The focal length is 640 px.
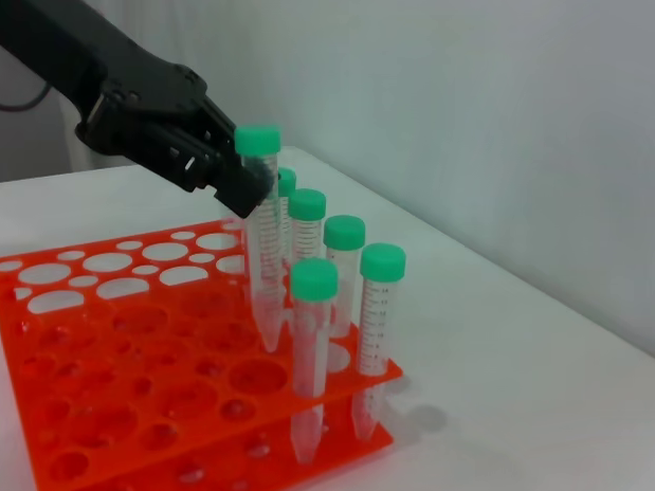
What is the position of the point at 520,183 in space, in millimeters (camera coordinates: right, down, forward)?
(166, -54, 554)

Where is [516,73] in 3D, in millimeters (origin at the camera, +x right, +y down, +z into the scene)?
(155, -141, 528)

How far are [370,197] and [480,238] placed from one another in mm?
146

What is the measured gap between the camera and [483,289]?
550mm

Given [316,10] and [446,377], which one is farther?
[316,10]

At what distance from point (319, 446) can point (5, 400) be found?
197 millimetres

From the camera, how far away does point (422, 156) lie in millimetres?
643

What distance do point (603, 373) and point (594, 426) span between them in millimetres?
63

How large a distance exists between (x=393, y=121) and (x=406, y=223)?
10.8cm

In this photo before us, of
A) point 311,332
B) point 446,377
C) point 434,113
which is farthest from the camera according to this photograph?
point 434,113

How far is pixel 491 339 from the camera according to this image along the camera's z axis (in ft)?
1.592

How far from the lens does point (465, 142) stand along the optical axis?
0.592 metres

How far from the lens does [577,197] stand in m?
0.512

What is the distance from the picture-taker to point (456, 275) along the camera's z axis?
0.568 metres

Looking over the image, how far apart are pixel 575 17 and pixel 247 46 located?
492mm

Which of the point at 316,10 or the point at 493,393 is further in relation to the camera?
the point at 316,10

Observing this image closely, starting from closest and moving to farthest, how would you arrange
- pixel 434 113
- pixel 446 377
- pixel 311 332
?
pixel 311 332, pixel 446 377, pixel 434 113

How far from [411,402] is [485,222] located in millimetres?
237

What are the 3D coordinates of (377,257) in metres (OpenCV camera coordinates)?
(0.024, 0.006, 0.303)

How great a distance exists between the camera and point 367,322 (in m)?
0.329

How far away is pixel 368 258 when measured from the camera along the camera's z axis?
0.998 ft

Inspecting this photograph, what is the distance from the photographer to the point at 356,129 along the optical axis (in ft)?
2.354

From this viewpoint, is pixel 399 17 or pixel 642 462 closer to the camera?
pixel 642 462
